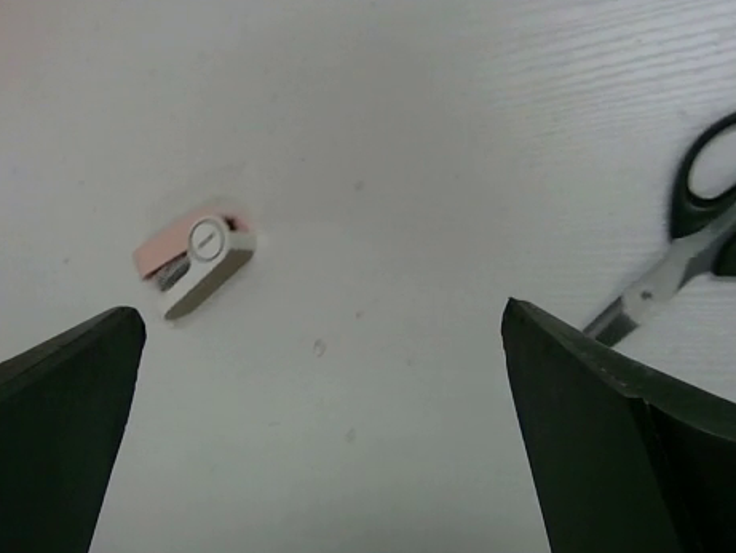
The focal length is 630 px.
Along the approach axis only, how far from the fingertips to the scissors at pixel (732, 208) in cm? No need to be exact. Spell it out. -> nine centimetres
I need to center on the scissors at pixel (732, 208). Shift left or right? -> right
